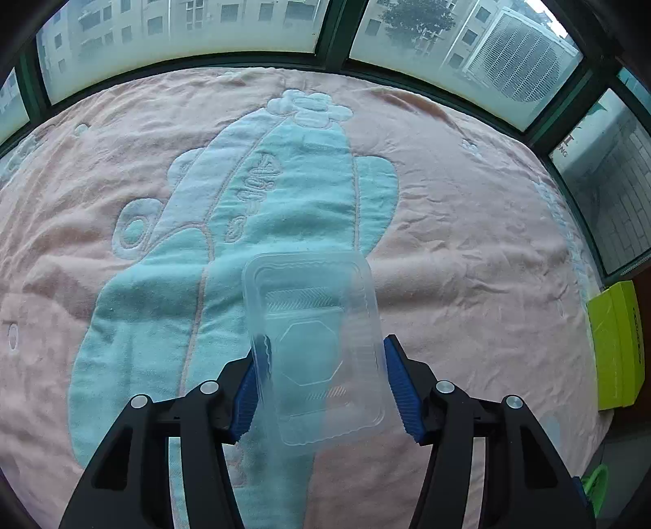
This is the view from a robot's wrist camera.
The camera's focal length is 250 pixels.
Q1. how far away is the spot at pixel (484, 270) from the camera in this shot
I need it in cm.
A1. Roughly 20.2 cm.

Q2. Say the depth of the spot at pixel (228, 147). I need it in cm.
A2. Roughly 19.4 cm.

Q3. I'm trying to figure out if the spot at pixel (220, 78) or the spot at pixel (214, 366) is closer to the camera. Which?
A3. The spot at pixel (214, 366).

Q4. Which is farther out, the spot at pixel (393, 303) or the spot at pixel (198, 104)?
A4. The spot at pixel (198, 104).

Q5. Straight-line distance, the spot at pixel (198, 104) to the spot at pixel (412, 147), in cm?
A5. Roughly 25.9 cm.

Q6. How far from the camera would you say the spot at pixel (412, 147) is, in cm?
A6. Roughly 25.4 cm.

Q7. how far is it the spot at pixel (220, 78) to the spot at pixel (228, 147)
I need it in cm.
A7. Roughly 17.1 cm.

